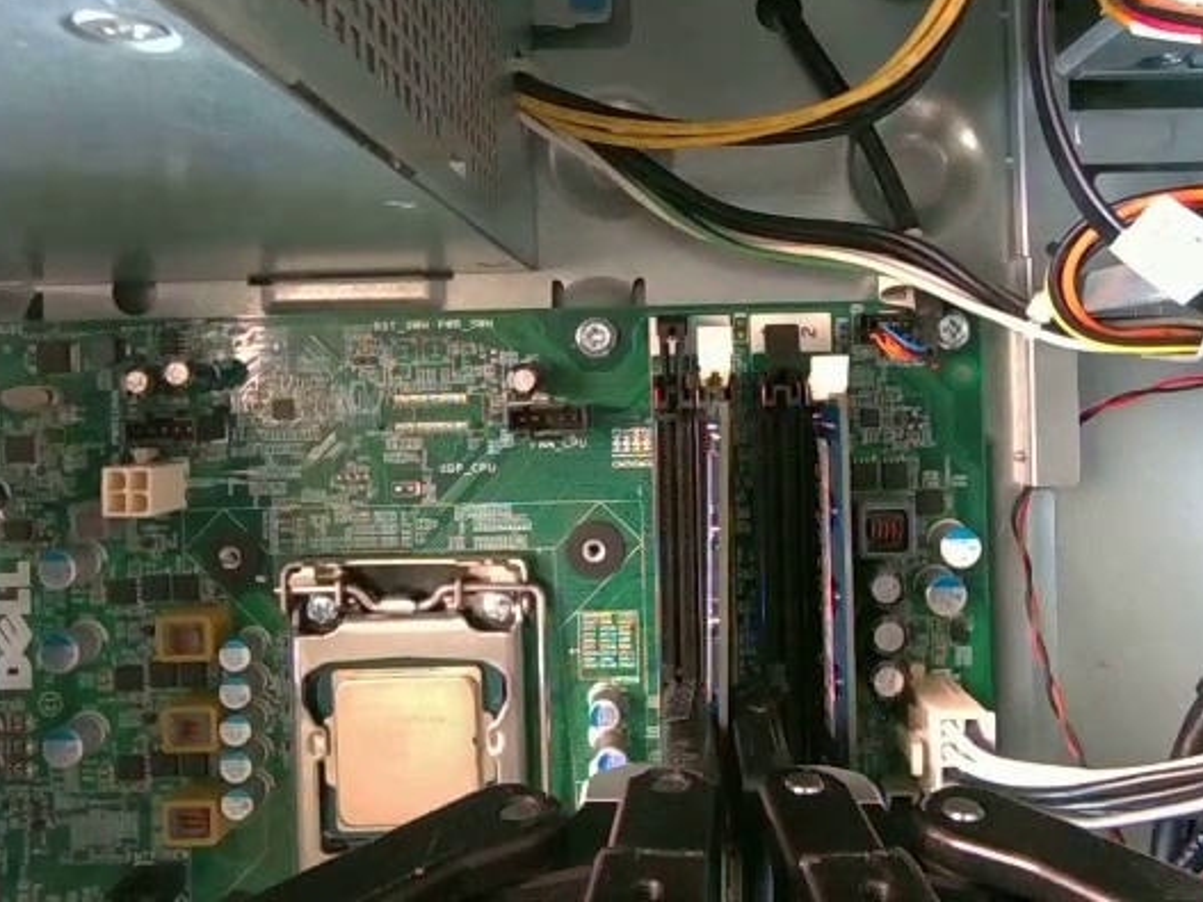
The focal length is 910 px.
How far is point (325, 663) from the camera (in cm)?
17.9
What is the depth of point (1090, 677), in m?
0.196
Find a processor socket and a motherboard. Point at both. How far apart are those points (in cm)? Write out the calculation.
Processor socket: pixel (405, 722), depth: about 17.9 cm
Motherboard: pixel (304, 409), depth: about 18.6 cm
Difference in the image plane: about 6.6 cm
Depth difference = 18.6 - 17.9 = 0.7 cm
Total distance = sqrt(difference in the image plane^2 + depth difference^2) = sqrt(6.6^2 + 0.7^2) = 6.6 cm
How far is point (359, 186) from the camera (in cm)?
10.6
